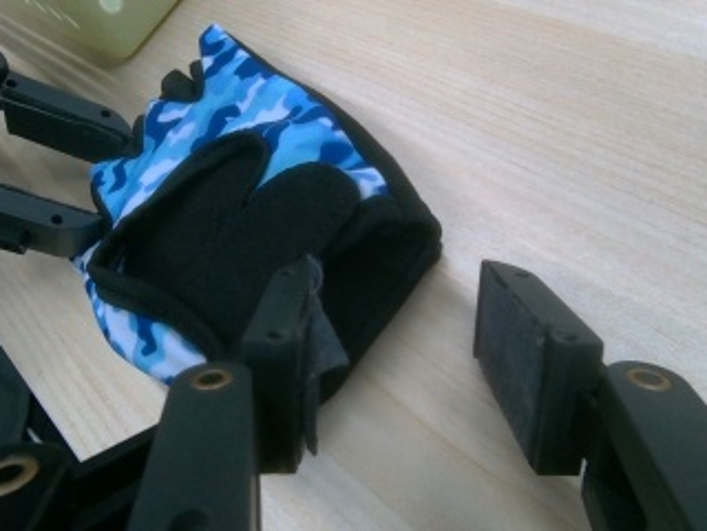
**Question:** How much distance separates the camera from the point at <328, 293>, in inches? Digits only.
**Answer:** 4.1

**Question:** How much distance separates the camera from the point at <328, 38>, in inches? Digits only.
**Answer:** 6.8

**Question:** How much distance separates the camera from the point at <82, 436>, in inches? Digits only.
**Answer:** 5.8

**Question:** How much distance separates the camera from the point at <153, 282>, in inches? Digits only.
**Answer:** 4.6

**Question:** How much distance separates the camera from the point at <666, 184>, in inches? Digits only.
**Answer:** 4.6

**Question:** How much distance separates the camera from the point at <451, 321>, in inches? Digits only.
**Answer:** 4.9

